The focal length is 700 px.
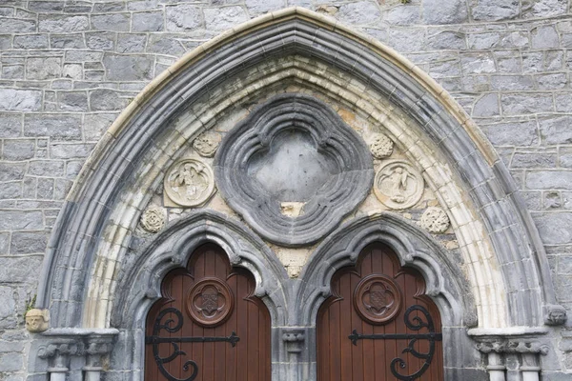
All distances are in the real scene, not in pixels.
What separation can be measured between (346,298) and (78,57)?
302 cm

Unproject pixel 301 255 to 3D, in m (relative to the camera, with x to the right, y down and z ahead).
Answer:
(0.13, 0.55, 5.88)

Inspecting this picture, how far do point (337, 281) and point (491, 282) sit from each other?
1281 millimetres

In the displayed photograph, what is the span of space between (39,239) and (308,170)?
2318 millimetres

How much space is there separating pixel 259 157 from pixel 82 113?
1556mm

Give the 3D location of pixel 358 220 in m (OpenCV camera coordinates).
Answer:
(0.61, 0.25, 5.86)

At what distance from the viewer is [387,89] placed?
5.79 m

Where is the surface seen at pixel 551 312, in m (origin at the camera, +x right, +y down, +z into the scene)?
(1.93, 0.89, 5.10)

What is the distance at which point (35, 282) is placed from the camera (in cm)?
541

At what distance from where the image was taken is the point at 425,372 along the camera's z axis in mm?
5809

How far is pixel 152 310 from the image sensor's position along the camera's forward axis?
598 cm

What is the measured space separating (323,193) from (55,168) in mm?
2224

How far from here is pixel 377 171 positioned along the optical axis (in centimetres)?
601

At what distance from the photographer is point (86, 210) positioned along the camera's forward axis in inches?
219

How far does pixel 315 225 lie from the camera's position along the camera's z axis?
19.4 feet

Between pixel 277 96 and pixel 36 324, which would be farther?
pixel 277 96

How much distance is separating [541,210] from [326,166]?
1.84 meters

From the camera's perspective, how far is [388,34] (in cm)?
579

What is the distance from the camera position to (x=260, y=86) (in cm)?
608
